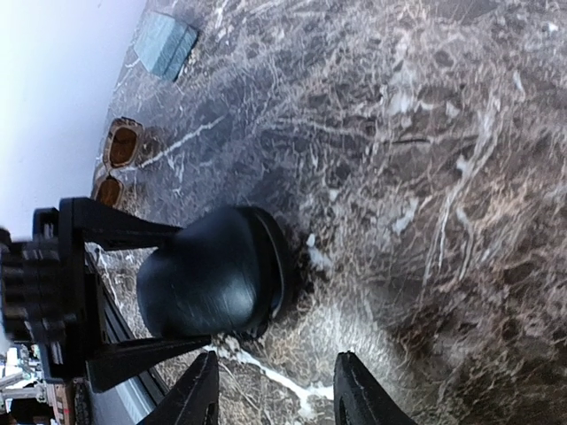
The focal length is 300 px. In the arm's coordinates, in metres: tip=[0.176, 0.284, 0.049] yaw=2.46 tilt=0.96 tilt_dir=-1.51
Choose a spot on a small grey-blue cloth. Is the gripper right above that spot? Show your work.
Small grey-blue cloth: pixel (166, 40)
Where the gripper would land: (345, 344)
Offset right in the image ~ -0.165 m
Offset up in the image ~ 0.261 m
Image right, in the arm's axes = (cos(yaw), sin(yaw)) = (cos(2.46), sin(2.46)) = (-0.777, 0.630)
Image up, in the arm's axes = (-sin(yaw), cos(yaw)) = (-0.630, -0.777)
Move = offset right * image right + offset up * image up = -0.165 * (-0.777, 0.630) + 0.261 * (-0.630, -0.777) = (-0.036, -0.307) m
Target = tip + move = (0.176, 0.284) + (-0.036, -0.307) = (0.140, -0.023) m
Distance to move = sqrt((-0.036)**2 + (-0.307)**2) = 0.309 m
Lined up (within 0.02 m)? 0.309 >= 0.02, so no
